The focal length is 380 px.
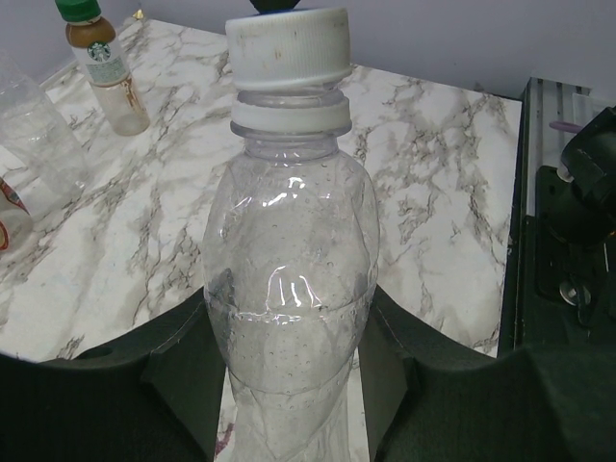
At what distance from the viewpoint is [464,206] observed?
0.465 m

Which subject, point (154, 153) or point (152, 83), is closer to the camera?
point (154, 153)

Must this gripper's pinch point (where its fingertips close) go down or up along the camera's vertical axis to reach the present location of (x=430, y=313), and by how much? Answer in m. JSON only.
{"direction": "down", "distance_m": 0.060}

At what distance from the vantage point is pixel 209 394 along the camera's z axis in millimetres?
100

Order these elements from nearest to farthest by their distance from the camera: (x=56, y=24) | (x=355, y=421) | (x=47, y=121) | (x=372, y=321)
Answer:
1. (x=372, y=321)
2. (x=355, y=421)
3. (x=47, y=121)
4. (x=56, y=24)

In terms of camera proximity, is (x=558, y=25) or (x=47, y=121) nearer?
(x=47, y=121)

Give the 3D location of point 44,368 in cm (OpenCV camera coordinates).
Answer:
(-3.0, 1.5, 4.1)

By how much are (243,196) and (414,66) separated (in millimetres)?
663

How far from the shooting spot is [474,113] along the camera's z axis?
57.1 cm

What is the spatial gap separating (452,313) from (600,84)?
48.4 centimetres

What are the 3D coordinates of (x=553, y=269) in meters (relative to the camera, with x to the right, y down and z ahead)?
(0.264, 0.036, 0.406)

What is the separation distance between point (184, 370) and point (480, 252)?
409 millimetres

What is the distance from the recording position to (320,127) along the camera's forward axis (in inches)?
3.55

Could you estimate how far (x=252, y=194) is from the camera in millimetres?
94

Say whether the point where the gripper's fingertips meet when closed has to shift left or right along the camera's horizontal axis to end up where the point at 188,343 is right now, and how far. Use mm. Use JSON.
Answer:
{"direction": "left", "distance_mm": 21}

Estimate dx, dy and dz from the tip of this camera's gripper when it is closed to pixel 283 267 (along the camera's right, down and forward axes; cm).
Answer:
(0.0, -1.1, -5.5)

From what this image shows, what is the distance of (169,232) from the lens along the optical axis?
0.433 m

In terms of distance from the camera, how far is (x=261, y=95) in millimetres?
88

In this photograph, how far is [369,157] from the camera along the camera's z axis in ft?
1.675

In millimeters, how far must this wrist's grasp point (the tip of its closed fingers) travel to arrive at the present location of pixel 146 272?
305

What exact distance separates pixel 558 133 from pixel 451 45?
0.219 m

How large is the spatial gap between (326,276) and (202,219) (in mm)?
373

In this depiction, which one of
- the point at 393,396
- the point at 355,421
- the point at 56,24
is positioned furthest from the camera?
the point at 56,24

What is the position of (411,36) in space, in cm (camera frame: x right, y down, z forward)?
(16.7, -33.2, 62.2)

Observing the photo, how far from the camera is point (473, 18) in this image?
574 millimetres

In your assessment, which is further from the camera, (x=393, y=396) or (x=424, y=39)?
(x=424, y=39)

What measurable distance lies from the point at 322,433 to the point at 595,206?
379 millimetres
